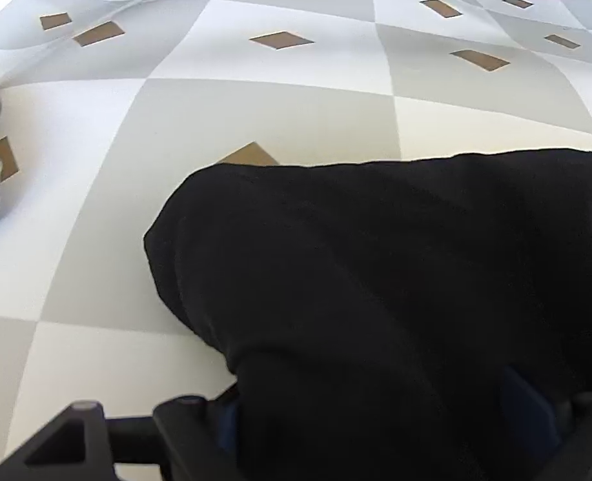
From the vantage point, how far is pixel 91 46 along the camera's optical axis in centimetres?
36.4

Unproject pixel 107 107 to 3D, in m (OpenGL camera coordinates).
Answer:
(-0.128, 0.087, -0.295)

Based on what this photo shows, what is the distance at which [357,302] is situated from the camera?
0.139m

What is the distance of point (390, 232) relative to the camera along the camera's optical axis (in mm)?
159

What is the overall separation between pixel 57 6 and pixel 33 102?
0.397m

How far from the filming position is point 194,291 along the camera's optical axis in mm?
165

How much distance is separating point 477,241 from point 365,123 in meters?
0.155

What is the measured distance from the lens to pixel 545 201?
6.23 inches

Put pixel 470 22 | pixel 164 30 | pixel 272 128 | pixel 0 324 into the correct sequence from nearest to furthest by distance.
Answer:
1. pixel 0 324
2. pixel 272 128
3. pixel 164 30
4. pixel 470 22

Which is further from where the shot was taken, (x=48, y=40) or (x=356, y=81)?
(x=48, y=40)

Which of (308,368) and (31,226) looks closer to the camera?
(308,368)

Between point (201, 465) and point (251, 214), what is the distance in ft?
0.322

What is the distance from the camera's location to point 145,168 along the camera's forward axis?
25.9 cm

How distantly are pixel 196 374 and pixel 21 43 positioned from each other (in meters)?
0.543

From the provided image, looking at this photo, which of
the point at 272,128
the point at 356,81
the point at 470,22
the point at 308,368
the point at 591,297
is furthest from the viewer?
the point at 470,22

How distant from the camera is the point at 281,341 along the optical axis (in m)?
0.132

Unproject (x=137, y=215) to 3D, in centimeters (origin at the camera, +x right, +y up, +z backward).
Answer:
(-8.1, 1.3, -23.7)

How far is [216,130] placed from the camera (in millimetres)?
283

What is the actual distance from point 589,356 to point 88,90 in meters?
0.338

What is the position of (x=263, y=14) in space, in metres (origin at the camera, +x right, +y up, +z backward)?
(-0.040, 0.221, -0.438)

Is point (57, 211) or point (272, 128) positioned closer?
point (57, 211)

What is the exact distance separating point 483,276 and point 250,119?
0.610ft

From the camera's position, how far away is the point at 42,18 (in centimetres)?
54.9
